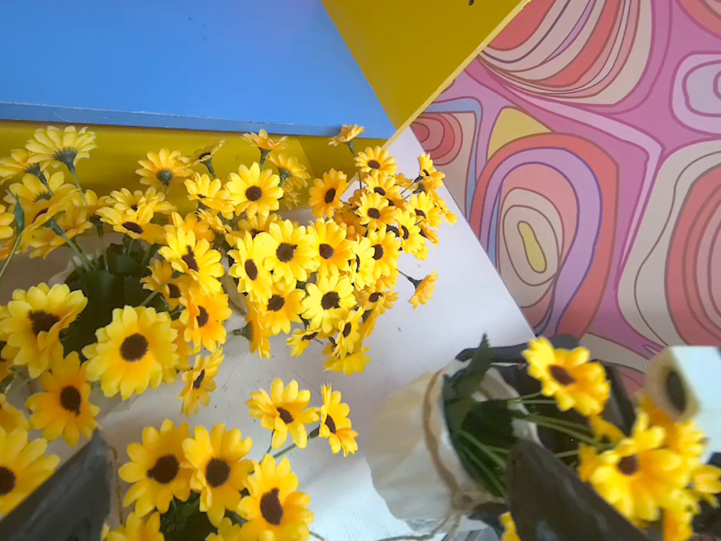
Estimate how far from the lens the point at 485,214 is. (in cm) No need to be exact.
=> 84 cm
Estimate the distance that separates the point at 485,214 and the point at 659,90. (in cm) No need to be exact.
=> 31 cm
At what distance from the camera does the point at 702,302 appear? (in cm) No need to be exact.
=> 67 cm
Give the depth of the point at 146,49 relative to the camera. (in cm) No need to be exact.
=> 26 cm
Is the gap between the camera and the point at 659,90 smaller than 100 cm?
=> Yes
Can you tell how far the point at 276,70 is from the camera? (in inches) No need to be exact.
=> 14 in
